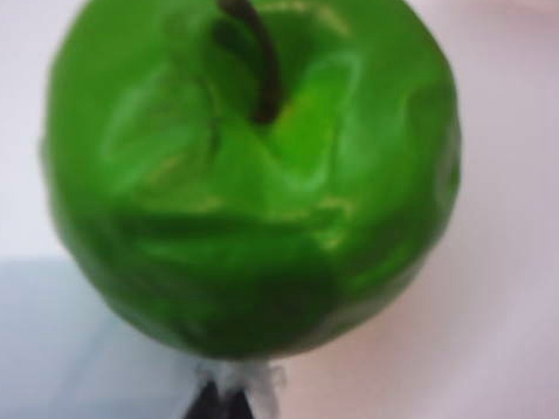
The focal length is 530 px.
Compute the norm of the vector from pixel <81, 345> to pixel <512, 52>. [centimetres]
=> 15.6
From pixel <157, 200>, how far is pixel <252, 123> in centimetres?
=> 1.9
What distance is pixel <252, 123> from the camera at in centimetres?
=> 8.2
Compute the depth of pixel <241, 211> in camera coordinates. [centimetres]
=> 7.5
